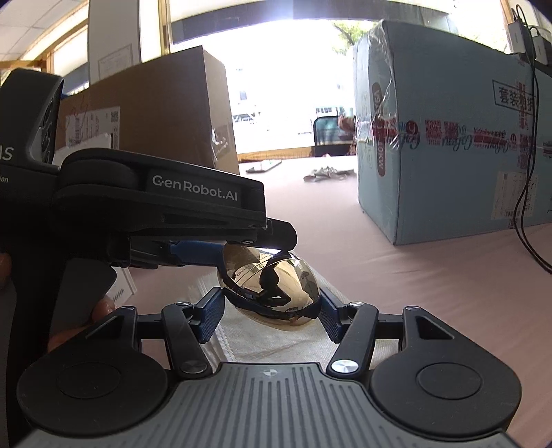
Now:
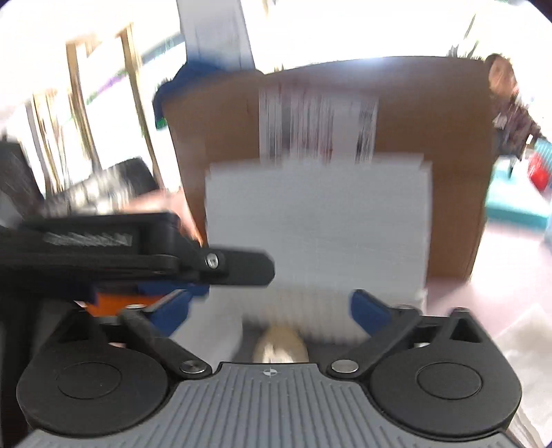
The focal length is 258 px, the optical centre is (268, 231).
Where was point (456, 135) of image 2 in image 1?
[167, 107]
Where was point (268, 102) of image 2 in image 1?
[69, 116]
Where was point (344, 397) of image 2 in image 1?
on the gripper
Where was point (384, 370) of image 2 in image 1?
on the gripper
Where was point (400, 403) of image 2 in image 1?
on the gripper
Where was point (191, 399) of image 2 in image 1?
on the gripper
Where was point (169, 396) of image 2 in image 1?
on the gripper
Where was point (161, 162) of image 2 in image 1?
hidden
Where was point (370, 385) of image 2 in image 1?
on the gripper
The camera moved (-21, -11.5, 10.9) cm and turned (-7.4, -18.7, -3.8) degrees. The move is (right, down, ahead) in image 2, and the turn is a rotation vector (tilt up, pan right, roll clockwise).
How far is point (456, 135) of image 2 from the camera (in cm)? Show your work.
Match in image 1: (167, 107)
Lens distortion: too large to triangulate
Estimated depth ≈ 19.2 cm
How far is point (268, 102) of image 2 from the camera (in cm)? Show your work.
Match in image 1: (69, 116)
Lens distortion: too large to triangulate
Estimated depth ≈ 25.6 cm
